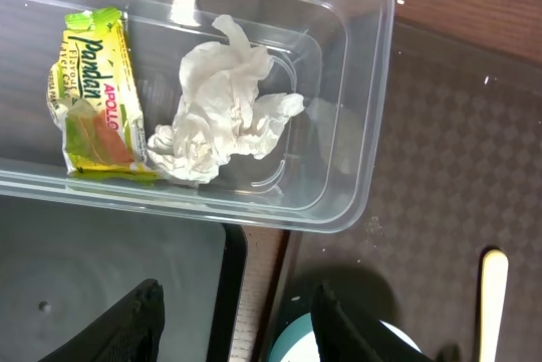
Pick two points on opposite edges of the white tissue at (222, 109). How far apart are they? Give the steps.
Actual size ≈ 10.0 cm
Edge pixels: (167, 175), (268, 55)
Apparent size = √((268 - 167)² + (175 - 55)²) = 157 px
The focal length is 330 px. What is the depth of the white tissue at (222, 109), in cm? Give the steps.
Depth = focal length × actual size / apparent size = 330 × 10.0 / 157 = 21.0 cm
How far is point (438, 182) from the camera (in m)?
0.274
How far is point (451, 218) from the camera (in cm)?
27.6
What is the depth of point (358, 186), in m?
0.157
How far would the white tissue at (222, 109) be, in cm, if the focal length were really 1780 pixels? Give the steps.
Depth = focal length × actual size / apparent size = 1780 × 10.0 / 157 = 113.4 cm
